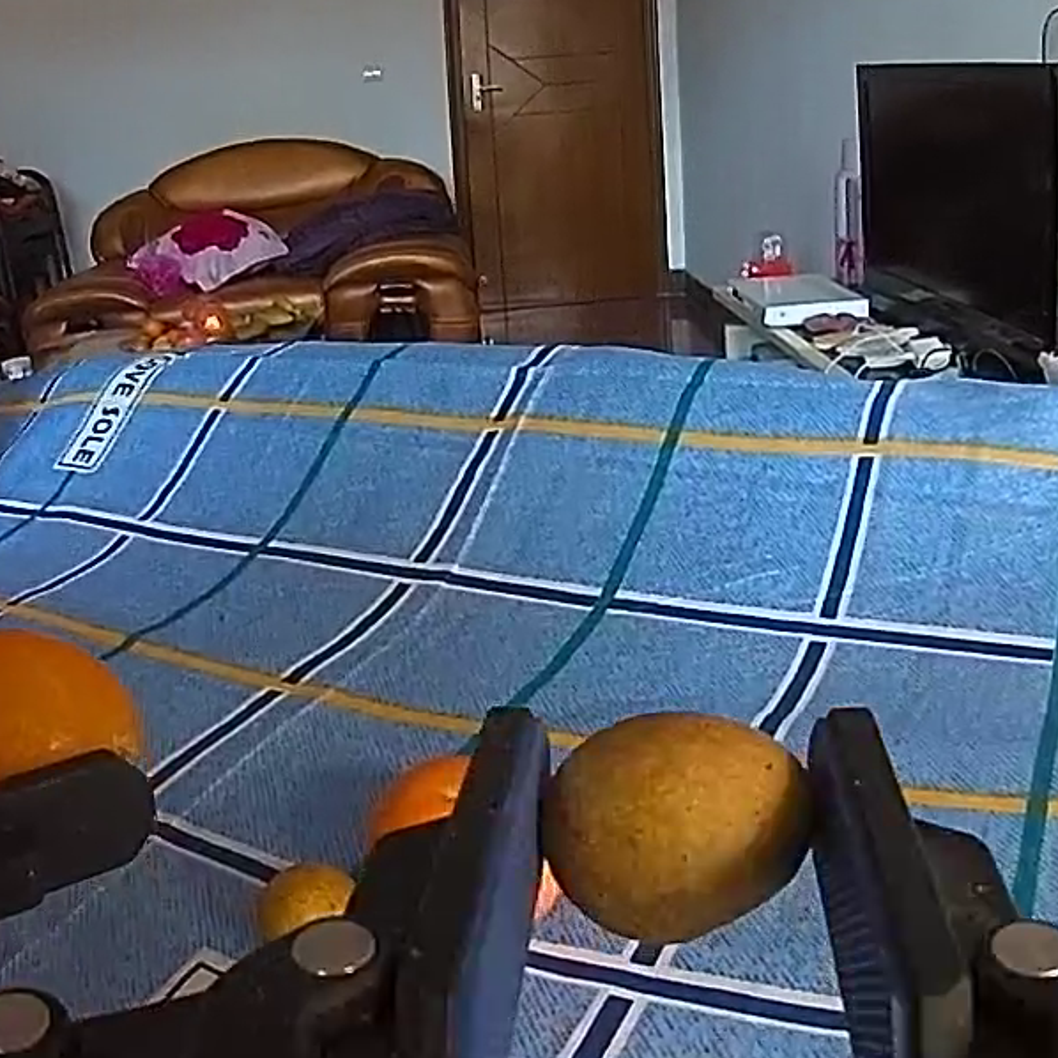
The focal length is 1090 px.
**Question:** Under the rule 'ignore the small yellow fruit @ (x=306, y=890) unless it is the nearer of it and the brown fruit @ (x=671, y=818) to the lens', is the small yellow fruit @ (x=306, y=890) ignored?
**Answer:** Yes

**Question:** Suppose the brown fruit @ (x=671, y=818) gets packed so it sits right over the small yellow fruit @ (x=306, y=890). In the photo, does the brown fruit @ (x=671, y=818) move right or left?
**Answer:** Left

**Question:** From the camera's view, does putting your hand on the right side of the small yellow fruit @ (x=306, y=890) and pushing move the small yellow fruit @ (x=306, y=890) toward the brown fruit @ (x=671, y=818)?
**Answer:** No

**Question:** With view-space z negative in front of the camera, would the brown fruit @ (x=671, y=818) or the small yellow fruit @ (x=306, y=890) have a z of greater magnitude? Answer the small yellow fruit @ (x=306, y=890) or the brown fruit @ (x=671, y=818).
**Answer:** The small yellow fruit

